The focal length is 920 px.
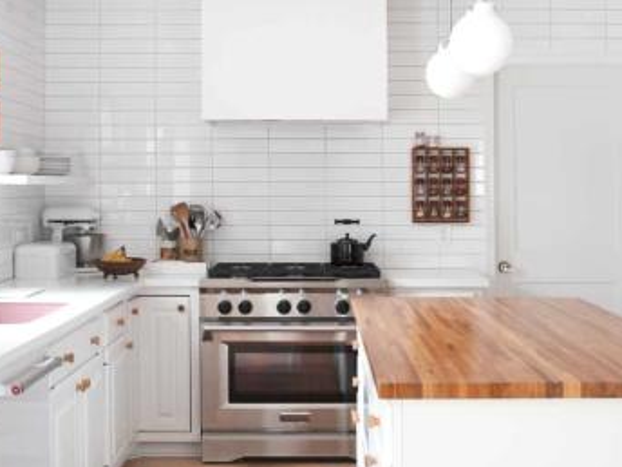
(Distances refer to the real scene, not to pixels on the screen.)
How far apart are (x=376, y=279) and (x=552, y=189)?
1378 millimetres

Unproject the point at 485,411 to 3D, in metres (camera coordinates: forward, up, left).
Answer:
(2.30, -0.44, -0.43)

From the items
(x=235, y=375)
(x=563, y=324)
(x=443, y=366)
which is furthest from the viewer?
(x=235, y=375)

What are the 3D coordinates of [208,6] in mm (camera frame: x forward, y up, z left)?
(4984, 1228, 553)

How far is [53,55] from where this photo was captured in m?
5.49

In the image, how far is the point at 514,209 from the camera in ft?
18.3

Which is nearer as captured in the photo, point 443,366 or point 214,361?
point 443,366

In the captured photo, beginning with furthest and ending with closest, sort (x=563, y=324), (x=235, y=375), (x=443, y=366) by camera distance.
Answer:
(x=235, y=375) → (x=563, y=324) → (x=443, y=366)

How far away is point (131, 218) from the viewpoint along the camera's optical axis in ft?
18.1

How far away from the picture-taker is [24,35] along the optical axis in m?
5.12

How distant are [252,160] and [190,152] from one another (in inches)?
14.5

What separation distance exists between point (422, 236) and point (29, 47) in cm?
251

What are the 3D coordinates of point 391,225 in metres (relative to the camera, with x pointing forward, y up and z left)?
(5.52, 0.05, -0.48)

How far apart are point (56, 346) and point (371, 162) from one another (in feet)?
8.52

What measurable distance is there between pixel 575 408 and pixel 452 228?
10.7ft

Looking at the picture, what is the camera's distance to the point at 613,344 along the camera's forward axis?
276 centimetres

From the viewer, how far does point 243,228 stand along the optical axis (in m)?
5.51

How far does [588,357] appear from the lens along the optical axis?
256cm

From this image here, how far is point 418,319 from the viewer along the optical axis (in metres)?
3.32

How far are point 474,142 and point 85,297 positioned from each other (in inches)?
99.7

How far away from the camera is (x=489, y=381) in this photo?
2.24m

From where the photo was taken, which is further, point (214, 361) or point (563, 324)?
point (214, 361)
